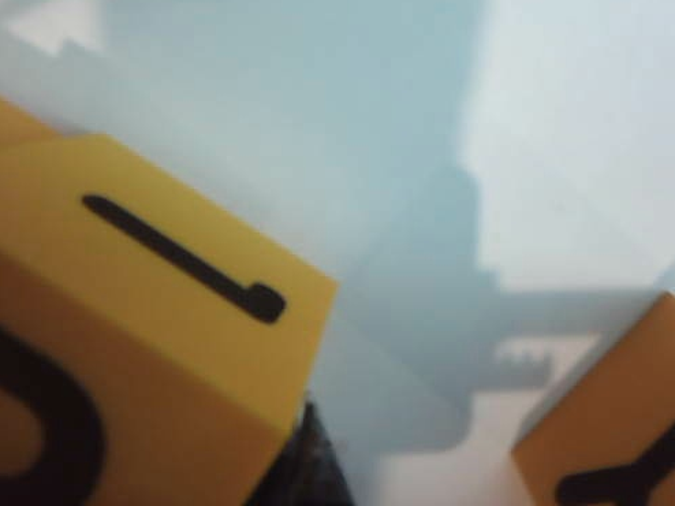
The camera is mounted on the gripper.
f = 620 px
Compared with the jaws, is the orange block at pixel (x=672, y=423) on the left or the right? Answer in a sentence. With the gripper as reference, the orange block at pixel (x=672, y=423) sits to the right.
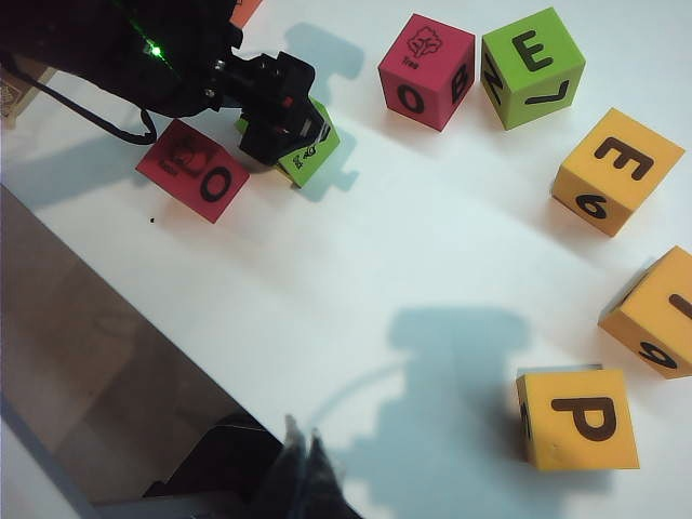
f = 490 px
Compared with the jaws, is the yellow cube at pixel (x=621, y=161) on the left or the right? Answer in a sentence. With the gripper as reference, the yellow cube at pixel (x=621, y=161) sits to the right.
